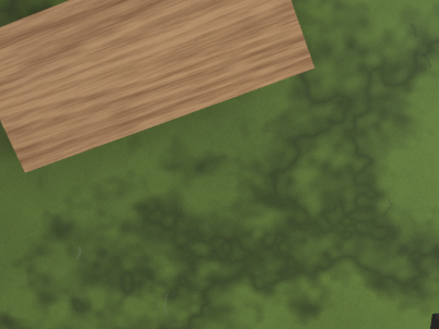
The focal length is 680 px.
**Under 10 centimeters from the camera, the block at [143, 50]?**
nope

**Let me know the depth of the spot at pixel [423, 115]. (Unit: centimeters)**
26.5 centimeters

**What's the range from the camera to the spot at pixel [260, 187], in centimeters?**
27.9 centimeters

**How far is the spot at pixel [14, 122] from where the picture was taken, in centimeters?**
24.5 centimeters

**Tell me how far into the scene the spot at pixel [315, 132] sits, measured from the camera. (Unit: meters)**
0.271 meters

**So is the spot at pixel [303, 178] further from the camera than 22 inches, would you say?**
nope

